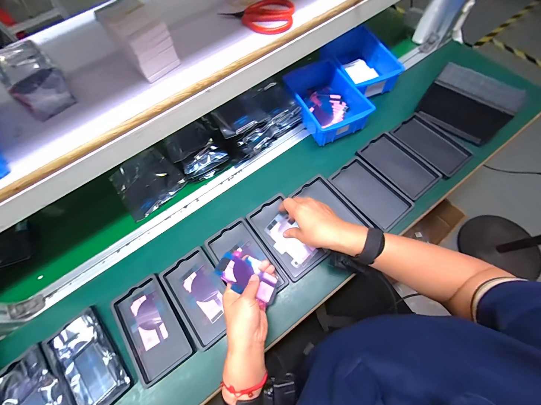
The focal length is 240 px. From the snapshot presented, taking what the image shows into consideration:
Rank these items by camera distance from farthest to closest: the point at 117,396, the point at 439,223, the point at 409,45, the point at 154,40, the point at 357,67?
the point at 439,223 > the point at 409,45 > the point at 357,67 > the point at 117,396 > the point at 154,40

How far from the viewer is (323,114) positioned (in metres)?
0.574

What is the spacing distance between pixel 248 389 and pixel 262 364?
0.113 feet

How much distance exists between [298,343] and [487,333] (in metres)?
0.412

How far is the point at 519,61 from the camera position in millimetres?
1639

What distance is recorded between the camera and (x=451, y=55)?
26.93 inches

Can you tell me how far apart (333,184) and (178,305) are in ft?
1.257

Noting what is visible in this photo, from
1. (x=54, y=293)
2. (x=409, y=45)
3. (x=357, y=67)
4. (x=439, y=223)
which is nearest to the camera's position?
(x=54, y=293)

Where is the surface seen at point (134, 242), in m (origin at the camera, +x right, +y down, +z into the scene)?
(-0.285, 0.084, 0.503)

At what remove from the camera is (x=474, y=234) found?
3.987 ft

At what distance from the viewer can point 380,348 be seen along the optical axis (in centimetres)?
28.2

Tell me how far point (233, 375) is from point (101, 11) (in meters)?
0.517

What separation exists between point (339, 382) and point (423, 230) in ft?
3.238

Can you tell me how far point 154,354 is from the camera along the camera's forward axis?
41.4 cm

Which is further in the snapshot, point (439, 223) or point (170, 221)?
point (439, 223)

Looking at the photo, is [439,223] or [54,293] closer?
[54,293]

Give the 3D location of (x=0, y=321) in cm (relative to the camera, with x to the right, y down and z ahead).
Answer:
(-45.5, 20.1, 40.7)

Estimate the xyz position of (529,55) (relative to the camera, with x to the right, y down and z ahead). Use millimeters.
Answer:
(1678, -956, 1559)

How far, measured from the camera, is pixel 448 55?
684 mm

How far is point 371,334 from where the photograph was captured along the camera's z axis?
32.0 cm

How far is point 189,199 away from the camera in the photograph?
20.90 inches

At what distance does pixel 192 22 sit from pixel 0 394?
74.9 cm

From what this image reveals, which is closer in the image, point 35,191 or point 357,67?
point 35,191
